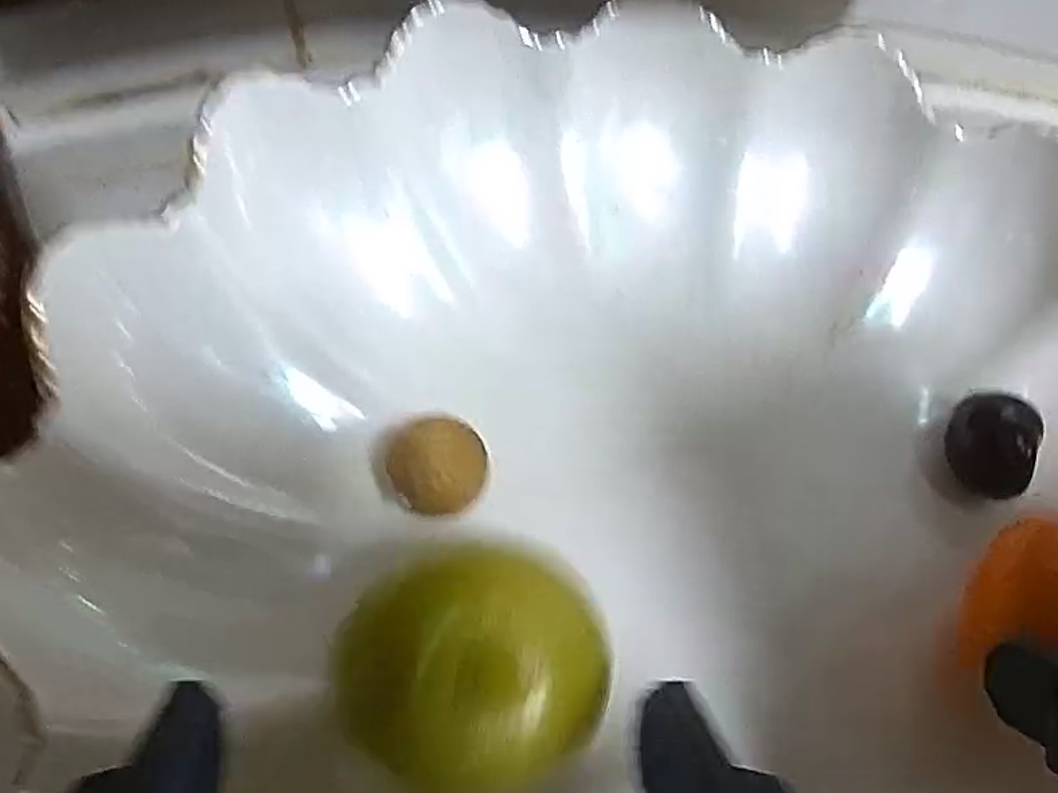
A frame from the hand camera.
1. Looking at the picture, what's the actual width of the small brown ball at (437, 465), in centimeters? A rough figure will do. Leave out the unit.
2
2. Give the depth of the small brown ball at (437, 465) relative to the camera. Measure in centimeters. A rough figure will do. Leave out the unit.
18
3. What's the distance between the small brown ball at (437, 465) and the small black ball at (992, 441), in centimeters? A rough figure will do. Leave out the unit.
14
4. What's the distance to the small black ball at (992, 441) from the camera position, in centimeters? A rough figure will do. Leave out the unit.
17
